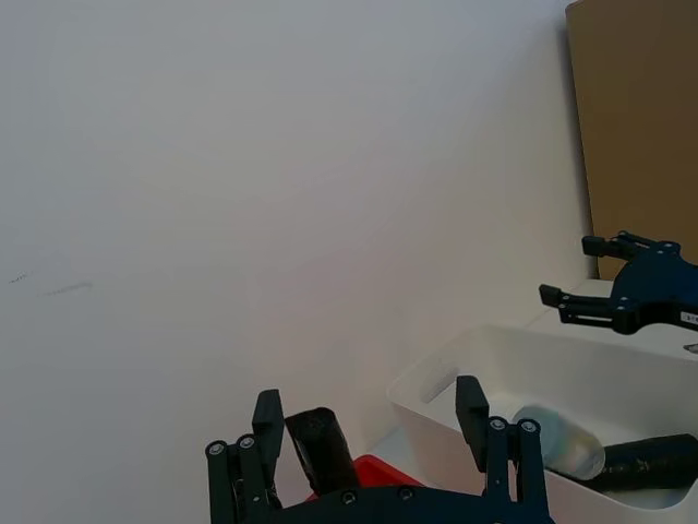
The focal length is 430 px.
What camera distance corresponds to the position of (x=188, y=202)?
0.44 meters

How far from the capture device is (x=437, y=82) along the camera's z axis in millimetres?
607

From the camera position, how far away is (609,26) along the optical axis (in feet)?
2.15

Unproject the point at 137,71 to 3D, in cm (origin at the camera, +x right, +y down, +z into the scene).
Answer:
(-20.2, -17.5, 40.4)

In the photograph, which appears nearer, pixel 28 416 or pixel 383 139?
pixel 28 416

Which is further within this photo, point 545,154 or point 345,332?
point 545,154

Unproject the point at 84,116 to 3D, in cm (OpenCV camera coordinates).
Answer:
(-24.0, -12.6, 38.3)

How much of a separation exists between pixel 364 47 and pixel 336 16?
5.0 centimetres

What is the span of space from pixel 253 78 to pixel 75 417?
0.38m

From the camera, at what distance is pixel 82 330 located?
1.285 ft

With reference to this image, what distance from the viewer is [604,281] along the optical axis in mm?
837

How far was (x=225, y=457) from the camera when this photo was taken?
0.15 m

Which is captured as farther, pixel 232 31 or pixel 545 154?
pixel 545 154

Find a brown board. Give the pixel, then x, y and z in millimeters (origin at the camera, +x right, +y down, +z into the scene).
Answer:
(638, 131), at (457, -197, 677)

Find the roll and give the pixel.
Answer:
(654, 461)

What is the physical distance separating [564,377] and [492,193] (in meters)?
0.30

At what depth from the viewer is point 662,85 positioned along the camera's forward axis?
2.070 ft

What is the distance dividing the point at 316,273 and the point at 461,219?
261 mm

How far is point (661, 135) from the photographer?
0.65m
